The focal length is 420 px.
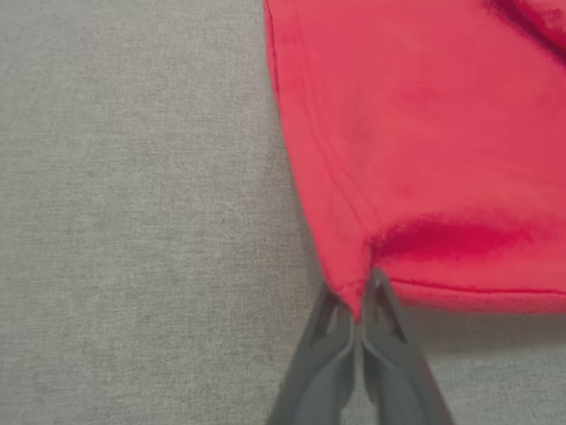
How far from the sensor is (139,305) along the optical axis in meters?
0.18

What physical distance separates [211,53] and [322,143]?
0.336 ft

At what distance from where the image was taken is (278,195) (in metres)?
0.20

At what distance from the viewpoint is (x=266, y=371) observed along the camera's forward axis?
165 millimetres

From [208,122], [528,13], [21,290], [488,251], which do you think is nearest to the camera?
[488,251]

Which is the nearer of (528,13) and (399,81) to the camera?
(399,81)

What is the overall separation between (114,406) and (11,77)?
188mm

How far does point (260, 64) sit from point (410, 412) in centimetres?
22.9

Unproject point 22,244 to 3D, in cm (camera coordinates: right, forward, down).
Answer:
(-10.7, 19.6, 1.4)

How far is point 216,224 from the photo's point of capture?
0.643ft

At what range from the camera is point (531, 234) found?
0.568 feet

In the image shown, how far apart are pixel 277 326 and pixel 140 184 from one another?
9.3 cm

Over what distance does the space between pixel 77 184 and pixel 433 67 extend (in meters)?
0.20

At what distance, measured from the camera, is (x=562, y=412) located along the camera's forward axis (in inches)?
6.00

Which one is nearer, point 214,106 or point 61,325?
point 61,325

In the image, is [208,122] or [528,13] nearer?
[208,122]

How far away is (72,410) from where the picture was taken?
0.16m

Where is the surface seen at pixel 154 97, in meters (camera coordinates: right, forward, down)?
(-0.065, 0.241, -0.059)

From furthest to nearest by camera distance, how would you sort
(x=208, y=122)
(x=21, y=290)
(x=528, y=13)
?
1. (x=528, y=13)
2. (x=208, y=122)
3. (x=21, y=290)

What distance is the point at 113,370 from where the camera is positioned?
6.62 inches

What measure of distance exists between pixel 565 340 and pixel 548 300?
0.108 feet

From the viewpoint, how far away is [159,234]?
0.20 meters

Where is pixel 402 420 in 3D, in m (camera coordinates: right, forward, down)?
(0.019, 0.062, 0.033)
